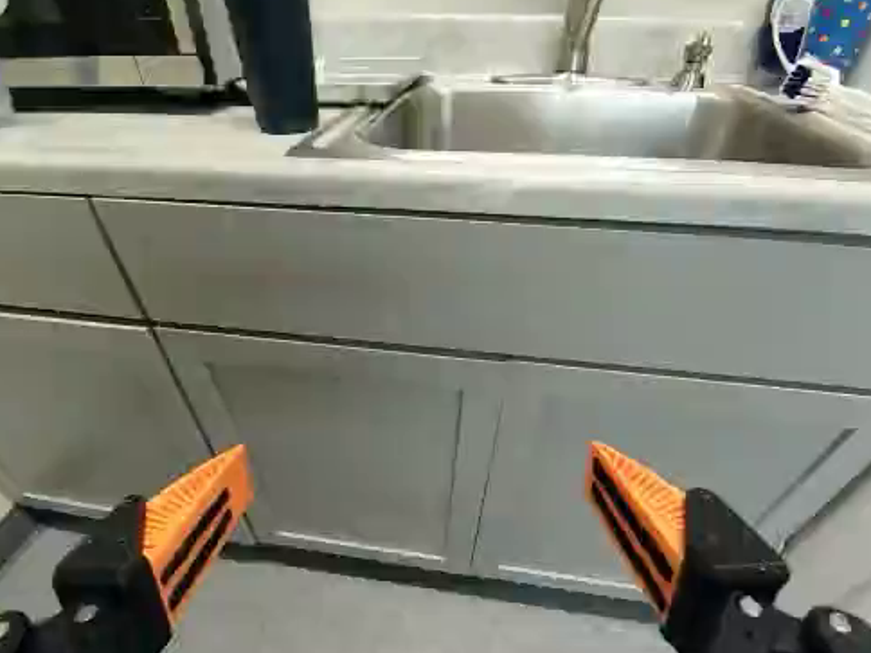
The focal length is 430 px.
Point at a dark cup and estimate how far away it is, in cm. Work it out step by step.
Pixel: (265, 27)
Edges: (232, 35), (309, 26)
Apparent size = √((309 - 232)² + (35 - 26)²) = 78 px
Real size ≈ 7.8 cm
Distance = focal length × real size / apparent size = 430 × 7.8 / 78 = 43.0 cm
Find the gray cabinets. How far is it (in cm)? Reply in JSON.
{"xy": [337, 452], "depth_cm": 58.0}
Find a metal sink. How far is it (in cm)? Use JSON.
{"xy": [596, 125], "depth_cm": 71.2}
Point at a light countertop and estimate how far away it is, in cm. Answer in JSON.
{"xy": [130, 150], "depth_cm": 44.0}
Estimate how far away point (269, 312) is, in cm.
46.9
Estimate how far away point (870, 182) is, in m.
0.339
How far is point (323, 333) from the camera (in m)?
0.474
